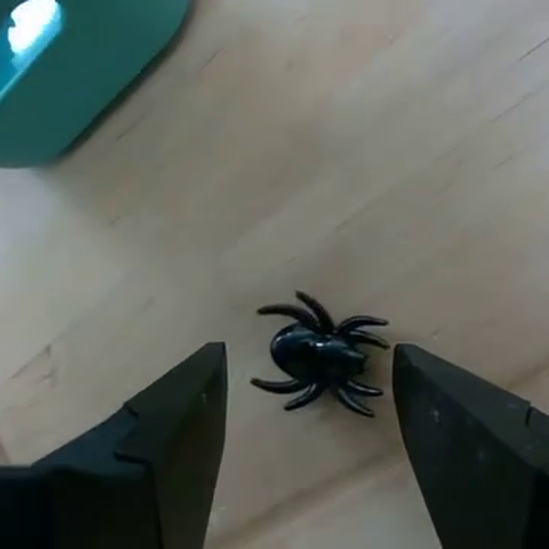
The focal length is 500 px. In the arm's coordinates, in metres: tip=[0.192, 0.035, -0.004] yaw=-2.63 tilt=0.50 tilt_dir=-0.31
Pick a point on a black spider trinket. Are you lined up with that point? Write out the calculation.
Black spider trinket: pixel (319, 354)
Spot straight below the gripper: (320, 360)
Offset right in the image ≈ 0.000 m
Offset up in the image ≈ 0.001 m
Image right, in the arm's axes = (cos(yaw), sin(yaw)) = (cos(-2.63), sin(-2.63)) = (-0.872, -0.490)
Image up, in the arm's axes = (-sin(yaw), cos(yaw)) = (0.490, -0.872)
Move = offset right · image right + offset up · image up = 0.000 · (-0.872, -0.490) + 0.001 · (0.490, -0.872) = (0.000, -0.001) m
New position = tip + move = (0.192, 0.035) + (0.000, -0.001) = (0.192, 0.034) m
Distance to move = √(0.000² + (-0.001)²) = 0.001 m
Lined up (within 0.02 m)? 0.001 < 0.02, so yes
